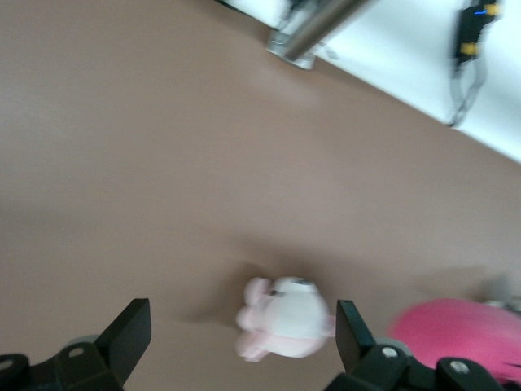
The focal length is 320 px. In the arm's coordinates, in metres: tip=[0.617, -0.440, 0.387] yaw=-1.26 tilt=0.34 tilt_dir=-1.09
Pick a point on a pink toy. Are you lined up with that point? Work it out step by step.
Pink toy: at (285, 321)
Going straight down, the gripper lands at: (182, 231)
Offset right in the picture: about 0.122 m
Offset up in the picture: about -0.115 m
Picture right, in the arm's axes = (cos(yaw), sin(yaw)) = (cos(-1.26), sin(-1.26)) = (0.306, -0.952)
Picture up, in the arm's axes = (-sin(yaw), cos(yaw)) = (0.952, 0.306)
Move = offset right * picture right + offset up * picture up = 0.122 * (0.306, -0.952) + (-0.115) * (0.952, 0.306) = (-0.072, -0.151) m
Goal = tip + move = (0.617, -0.440) + (-0.072, -0.151) = (0.545, -0.591) m
Distance to move = sqrt((-0.072)^2 + (-0.151)^2) = 0.167 m
Lined up (within 0.02 m)? 0.167 >= 0.02, so no
